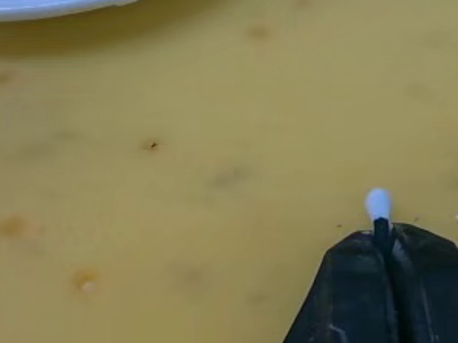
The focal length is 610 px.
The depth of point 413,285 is 7.5 cm.
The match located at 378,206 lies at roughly 11.1 cm from the camera.
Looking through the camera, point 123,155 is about 12.6 cm away.
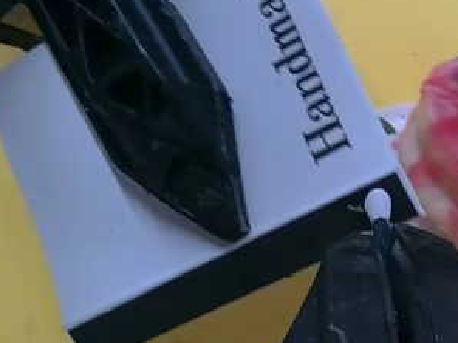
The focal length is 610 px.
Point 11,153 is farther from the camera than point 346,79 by 3.0 cm.
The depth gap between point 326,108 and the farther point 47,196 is 2.3 cm.
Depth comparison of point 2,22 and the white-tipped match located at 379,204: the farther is point 2,22.
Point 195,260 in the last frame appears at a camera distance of 13.0 cm.
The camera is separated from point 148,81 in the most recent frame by 12.8 cm.
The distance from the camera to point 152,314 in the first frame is 10.1 cm.
